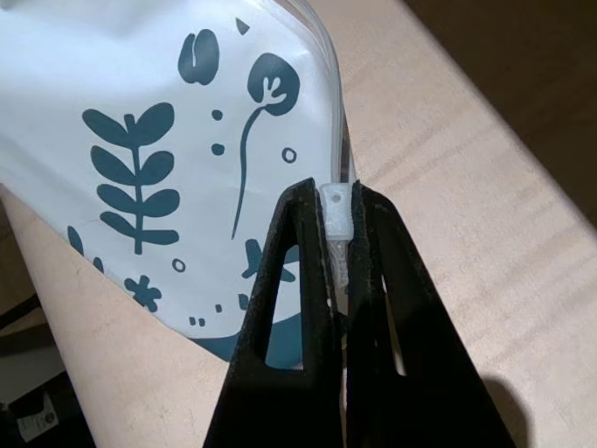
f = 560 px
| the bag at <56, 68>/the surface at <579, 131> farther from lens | The surface at <579, 131>. |
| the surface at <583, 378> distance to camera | 19.1 centimetres. |
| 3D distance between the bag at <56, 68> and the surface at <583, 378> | 19.1 centimetres. |
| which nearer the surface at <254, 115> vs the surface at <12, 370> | The surface at <254, 115>. |
